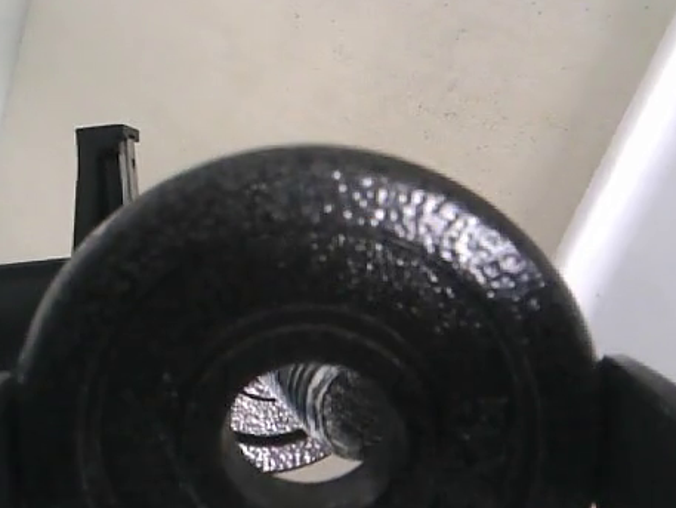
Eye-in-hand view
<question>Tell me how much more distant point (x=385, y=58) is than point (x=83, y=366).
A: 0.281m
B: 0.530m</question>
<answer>A: 0.281m</answer>
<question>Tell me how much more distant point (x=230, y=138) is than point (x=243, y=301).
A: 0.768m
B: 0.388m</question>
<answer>B: 0.388m</answer>
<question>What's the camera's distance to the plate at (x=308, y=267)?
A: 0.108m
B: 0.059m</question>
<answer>A: 0.108m</answer>
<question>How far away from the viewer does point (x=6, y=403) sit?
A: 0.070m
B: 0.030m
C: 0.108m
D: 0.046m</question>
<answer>C: 0.108m</answer>
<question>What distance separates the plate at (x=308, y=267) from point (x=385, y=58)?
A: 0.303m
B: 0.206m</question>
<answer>A: 0.303m</answer>
